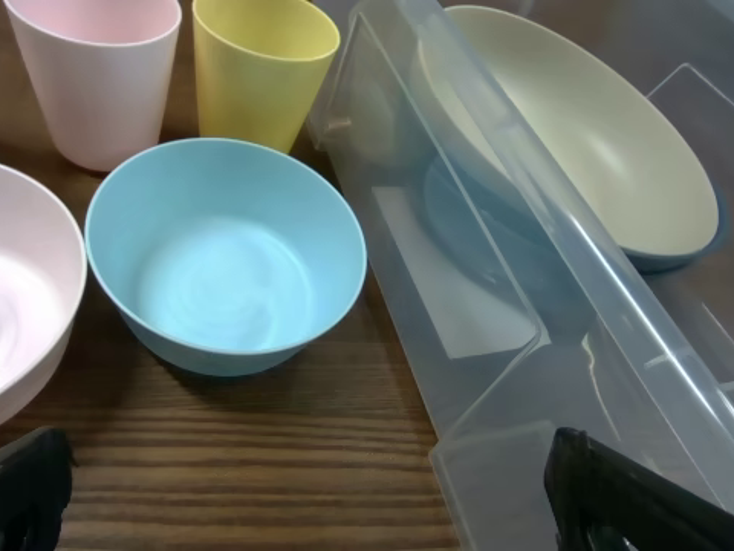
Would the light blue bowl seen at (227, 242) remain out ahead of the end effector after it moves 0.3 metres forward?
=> no
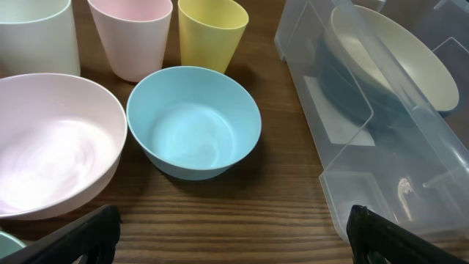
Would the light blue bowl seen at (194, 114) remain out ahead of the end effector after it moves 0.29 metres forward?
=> no
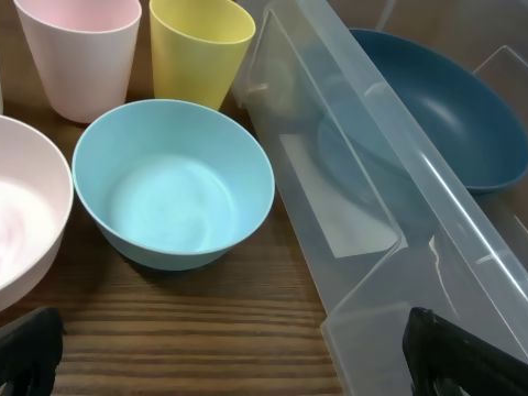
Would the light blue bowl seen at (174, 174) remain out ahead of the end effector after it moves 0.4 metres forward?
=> no
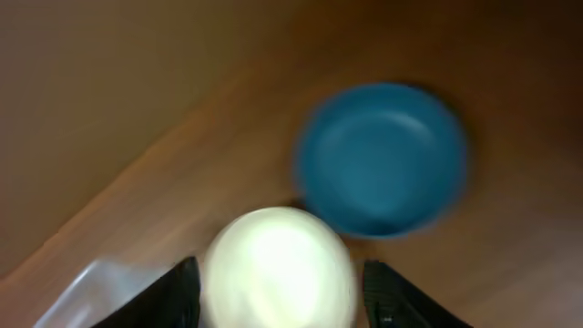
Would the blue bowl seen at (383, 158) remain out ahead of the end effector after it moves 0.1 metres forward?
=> yes
